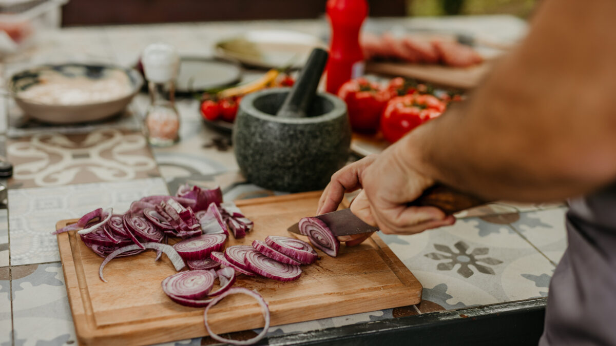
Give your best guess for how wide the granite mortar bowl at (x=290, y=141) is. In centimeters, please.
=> About 14.8cm.
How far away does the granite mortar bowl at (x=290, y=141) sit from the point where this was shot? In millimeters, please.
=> About 1037mm.
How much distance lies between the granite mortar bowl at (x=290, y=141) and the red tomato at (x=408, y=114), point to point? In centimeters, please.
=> About 20.6cm.
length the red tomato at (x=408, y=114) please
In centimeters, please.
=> About 9.1cm.
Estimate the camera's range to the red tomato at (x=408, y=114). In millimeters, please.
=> About 1159mm.
